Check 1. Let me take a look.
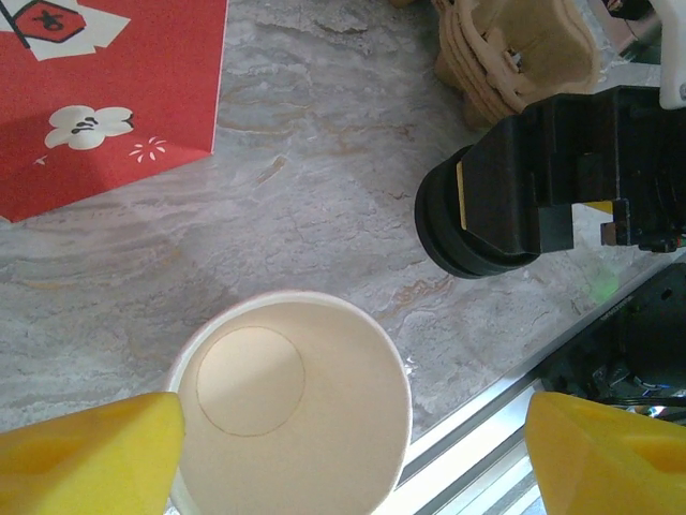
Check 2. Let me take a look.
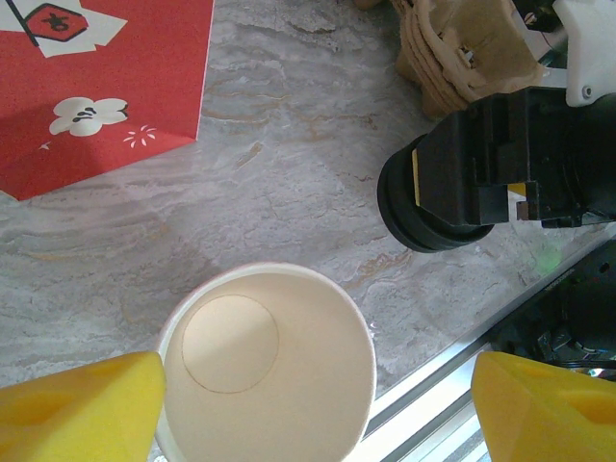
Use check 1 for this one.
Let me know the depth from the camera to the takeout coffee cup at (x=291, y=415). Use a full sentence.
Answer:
Relative to the camera, the takeout coffee cup at (x=291, y=415) sits at a depth of 9.6 inches.
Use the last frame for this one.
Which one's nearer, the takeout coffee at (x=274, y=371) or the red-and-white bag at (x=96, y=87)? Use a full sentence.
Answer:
Out of the takeout coffee at (x=274, y=371) and the red-and-white bag at (x=96, y=87), closest to the camera is the red-and-white bag.
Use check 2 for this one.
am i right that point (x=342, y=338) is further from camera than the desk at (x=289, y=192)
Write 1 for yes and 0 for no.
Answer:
0
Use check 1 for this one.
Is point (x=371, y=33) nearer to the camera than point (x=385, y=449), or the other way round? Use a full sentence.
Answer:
In the comparison between point (x=385, y=449) and point (x=371, y=33), the closer to the camera is point (x=385, y=449).
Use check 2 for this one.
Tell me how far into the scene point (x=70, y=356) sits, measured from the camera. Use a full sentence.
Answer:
Point (x=70, y=356) lies at roughly 8.3 inches from the camera.
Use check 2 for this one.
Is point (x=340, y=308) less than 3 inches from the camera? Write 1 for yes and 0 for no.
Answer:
0
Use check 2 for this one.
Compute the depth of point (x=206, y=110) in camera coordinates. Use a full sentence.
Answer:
Point (x=206, y=110) is at a depth of 10.2 inches.
